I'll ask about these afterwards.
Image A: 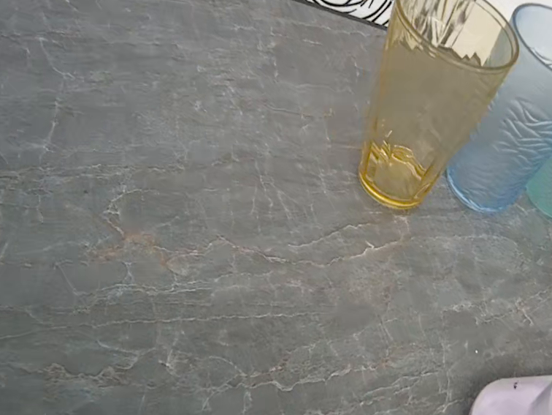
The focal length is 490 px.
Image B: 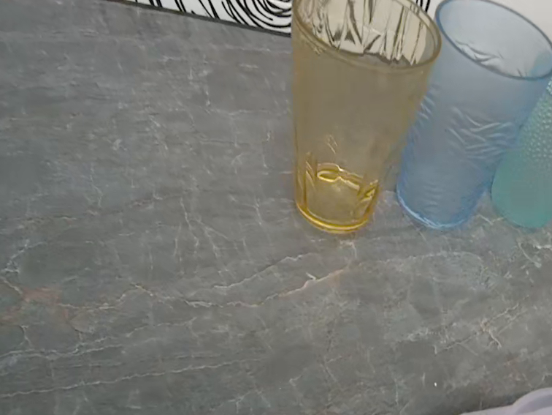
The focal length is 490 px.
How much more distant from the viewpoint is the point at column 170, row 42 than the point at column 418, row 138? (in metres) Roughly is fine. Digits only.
0.16
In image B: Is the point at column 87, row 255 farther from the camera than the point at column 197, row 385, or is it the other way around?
point at column 87, row 255
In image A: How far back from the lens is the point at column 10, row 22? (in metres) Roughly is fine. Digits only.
0.44
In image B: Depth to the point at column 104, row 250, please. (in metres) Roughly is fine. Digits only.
0.35
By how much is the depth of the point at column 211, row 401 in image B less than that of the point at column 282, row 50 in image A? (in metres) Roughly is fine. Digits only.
0.19
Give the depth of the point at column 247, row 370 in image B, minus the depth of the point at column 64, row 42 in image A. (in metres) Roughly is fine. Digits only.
-0.14
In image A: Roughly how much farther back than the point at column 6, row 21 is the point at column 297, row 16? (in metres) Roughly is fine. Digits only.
0.07
